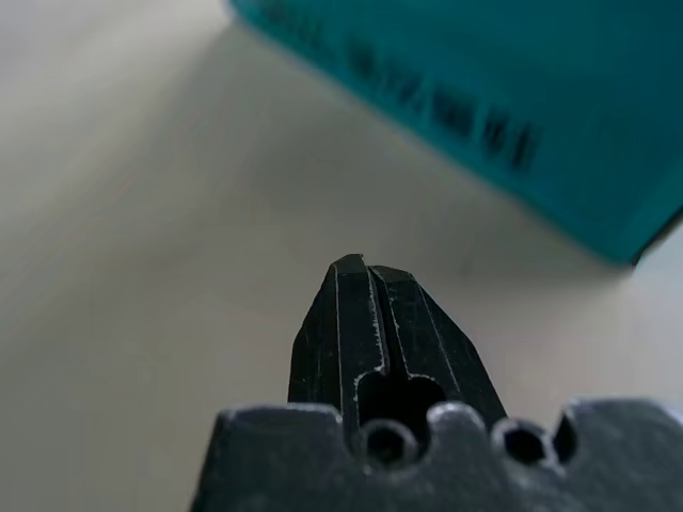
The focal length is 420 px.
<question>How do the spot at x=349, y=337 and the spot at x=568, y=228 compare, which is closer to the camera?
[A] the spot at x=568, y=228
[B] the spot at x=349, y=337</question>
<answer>[B] the spot at x=349, y=337</answer>
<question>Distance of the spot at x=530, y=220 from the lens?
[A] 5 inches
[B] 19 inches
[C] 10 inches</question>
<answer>[A] 5 inches</answer>
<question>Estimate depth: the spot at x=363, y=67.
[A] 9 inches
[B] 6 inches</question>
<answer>[B] 6 inches</answer>
